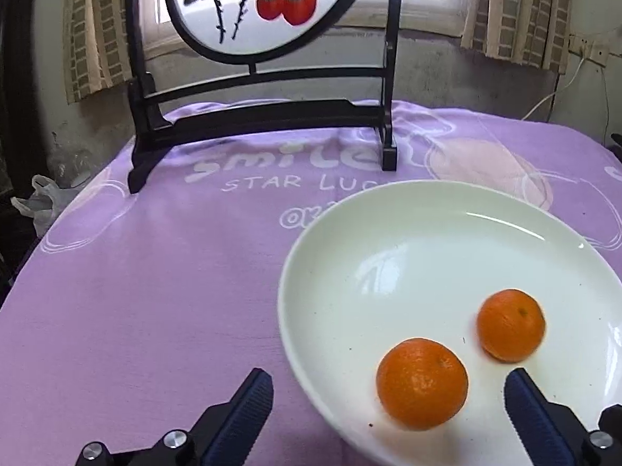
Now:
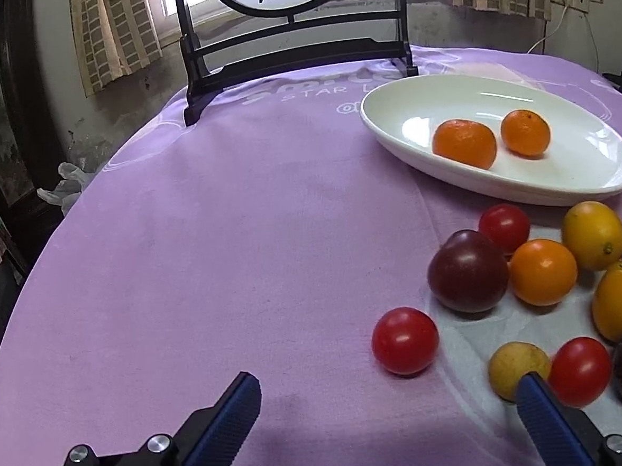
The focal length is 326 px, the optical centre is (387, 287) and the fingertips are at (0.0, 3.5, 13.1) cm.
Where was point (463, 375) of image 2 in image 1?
out of view
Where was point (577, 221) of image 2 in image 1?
out of view
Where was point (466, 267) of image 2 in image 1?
out of view
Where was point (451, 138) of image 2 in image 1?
[405, 384]
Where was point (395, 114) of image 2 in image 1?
[347, 250]
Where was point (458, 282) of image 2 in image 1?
out of view
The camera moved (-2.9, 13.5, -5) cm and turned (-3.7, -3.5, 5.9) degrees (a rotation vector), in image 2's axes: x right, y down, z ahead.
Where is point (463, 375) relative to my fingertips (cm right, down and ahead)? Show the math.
In image 1: out of view, so can't triangulate
Depth: about 13.8 cm
Right of the camera: about 3.3 cm
Down from the camera: about 3.9 cm
Offset = (right, down, depth) - fingertips = (3.3, 3.9, 13.8) - (0.0, 3.5, 13.1) = (3.3, 0.4, 0.7) cm
Between the fingers? maybe
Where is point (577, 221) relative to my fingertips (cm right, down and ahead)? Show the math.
In image 1: out of view, so can't triangulate
Depth: about 14.6 cm
Right of the camera: about 9.8 cm
Down from the camera: about -3.4 cm
Offset = (right, down, depth) - fingertips = (9.8, -3.4, 14.6) - (0.0, 3.5, 13.1) = (9.8, -6.9, 1.5) cm
Between the fingers? no
